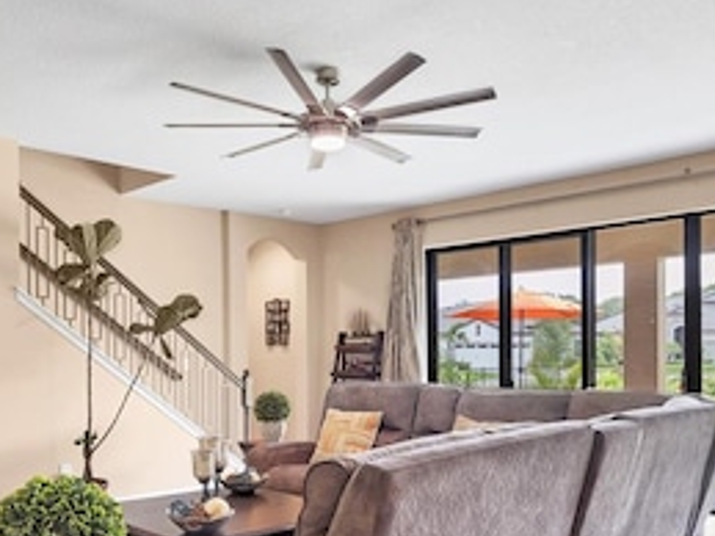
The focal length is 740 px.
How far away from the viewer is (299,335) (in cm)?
883

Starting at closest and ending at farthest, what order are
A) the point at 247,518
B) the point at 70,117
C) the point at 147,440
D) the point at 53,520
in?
the point at 53,520
the point at 247,518
the point at 70,117
the point at 147,440

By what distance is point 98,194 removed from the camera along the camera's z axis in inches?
286

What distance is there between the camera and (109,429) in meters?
5.78

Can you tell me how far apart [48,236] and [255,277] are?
3493 mm

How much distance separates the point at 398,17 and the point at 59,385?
3.76 m

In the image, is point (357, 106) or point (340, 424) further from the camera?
point (340, 424)

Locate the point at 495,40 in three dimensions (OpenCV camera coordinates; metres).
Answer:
(0.65, -1.07, 3.82)

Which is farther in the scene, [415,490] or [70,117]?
[70,117]

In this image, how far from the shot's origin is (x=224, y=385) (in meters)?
7.56

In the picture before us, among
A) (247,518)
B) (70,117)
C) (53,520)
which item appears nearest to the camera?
(53,520)

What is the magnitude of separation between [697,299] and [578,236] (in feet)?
3.91

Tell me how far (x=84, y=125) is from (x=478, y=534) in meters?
4.28

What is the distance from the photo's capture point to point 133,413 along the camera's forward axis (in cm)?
603

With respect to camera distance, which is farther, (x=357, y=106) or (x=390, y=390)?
(x=390, y=390)

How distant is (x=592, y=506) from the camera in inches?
84.8

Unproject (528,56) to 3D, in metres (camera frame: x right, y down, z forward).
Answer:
(0.86, -1.05, 4.04)

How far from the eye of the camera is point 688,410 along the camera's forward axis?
9.20ft

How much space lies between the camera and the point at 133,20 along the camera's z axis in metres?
3.54

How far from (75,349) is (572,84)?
3995mm

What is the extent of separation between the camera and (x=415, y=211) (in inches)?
311

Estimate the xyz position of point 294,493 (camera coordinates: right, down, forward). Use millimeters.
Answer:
(-397, 1384, 4359)

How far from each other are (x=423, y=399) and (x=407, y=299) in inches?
97.9
